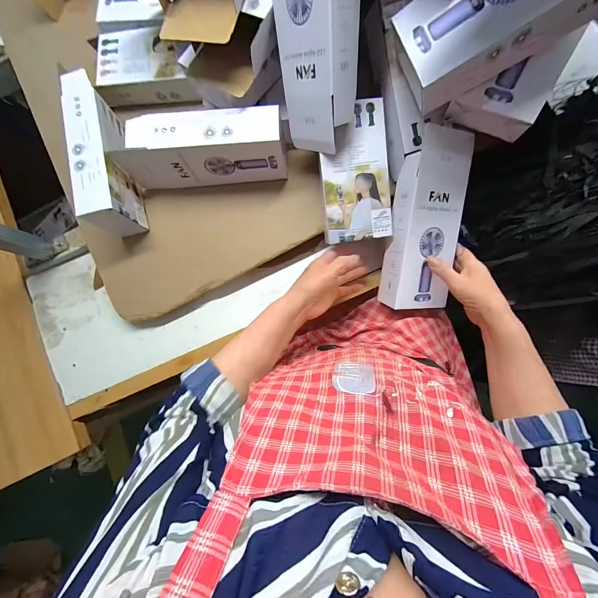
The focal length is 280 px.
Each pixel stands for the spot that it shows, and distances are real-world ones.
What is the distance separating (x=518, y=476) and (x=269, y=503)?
0.18 metres

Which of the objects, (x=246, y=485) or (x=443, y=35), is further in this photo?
(x=443, y=35)

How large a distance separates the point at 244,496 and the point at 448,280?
35.9cm

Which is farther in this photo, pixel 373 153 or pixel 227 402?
pixel 373 153

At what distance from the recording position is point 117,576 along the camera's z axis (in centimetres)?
15.7

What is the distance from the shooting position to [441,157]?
14.97 inches

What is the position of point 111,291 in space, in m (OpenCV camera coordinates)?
(-0.316, -0.012, 0.472)

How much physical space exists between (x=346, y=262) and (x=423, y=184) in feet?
0.48

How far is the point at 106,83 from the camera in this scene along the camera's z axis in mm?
454

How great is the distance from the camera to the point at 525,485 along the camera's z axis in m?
0.20

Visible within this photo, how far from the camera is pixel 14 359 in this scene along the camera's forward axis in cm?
49.9

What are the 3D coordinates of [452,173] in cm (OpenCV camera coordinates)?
(21.7, -17.7, 39.4)

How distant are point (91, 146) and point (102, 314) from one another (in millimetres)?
271

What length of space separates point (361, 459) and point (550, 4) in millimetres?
448

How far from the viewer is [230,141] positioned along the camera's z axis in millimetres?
387

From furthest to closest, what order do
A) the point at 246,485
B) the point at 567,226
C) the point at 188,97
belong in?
the point at 188,97 > the point at 567,226 > the point at 246,485

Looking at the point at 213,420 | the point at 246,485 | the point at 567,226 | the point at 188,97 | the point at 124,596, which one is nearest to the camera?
the point at 124,596

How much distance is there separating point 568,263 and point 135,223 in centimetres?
63.1

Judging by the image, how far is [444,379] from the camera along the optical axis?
387mm

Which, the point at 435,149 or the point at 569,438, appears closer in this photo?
the point at 569,438

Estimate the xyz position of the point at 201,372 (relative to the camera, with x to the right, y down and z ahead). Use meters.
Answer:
(-0.116, 0.087, 0.332)

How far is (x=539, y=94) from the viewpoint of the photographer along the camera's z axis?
0.32 metres

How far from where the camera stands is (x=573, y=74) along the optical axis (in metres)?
0.36
